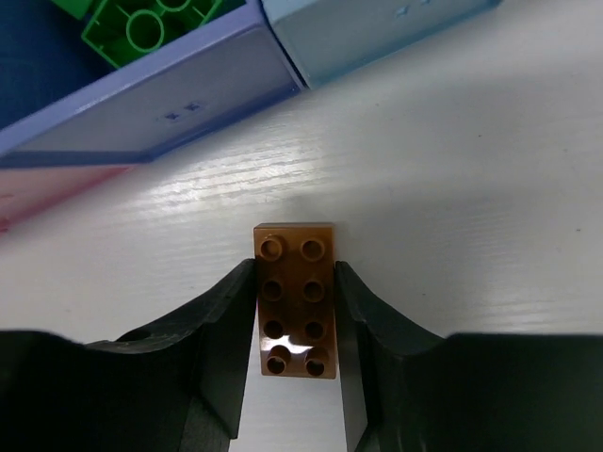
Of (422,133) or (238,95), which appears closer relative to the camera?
(238,95)

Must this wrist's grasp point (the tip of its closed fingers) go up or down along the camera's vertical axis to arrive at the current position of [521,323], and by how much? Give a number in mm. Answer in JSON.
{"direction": "down", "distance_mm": 21}

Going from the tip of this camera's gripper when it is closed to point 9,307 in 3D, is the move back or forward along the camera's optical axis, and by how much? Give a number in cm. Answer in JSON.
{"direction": "forward", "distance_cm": 2.4}

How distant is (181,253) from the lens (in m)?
0.16

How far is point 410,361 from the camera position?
42mm

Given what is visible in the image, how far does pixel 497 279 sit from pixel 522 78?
0.08 metres

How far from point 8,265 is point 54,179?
81 millimetres

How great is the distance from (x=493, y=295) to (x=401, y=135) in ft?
0.24

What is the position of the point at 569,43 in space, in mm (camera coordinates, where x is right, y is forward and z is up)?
(92, 130, 64)

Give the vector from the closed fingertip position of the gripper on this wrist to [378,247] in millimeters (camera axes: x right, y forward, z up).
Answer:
(33, 0, 9)

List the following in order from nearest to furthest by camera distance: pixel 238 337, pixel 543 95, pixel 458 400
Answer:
pixel 458 400 → pixel 238 337 → pixel 543 95

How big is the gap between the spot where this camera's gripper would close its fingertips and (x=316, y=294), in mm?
14

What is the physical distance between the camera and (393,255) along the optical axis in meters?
0.15

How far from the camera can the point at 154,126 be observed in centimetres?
11.0

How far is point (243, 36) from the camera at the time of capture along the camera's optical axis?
0.239ft

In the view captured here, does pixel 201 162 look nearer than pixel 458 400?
No

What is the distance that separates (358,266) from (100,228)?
4.48 inches

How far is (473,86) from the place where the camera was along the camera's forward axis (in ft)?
0.45

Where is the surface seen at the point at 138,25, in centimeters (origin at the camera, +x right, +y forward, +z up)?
(-5.8, 12.2, 6.6)

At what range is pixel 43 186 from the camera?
0.13m

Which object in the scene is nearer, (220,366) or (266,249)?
(220,366)

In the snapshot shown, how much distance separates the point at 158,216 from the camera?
0.518 ft

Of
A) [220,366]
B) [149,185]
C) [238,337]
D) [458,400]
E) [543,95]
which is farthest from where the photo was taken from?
[149,185]

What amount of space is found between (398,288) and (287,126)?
7.9 centimetres

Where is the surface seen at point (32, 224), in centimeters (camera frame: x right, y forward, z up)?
(-12.5, 16.5, -0.1)

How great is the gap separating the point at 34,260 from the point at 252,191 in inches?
4.27

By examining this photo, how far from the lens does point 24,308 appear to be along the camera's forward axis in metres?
0.17
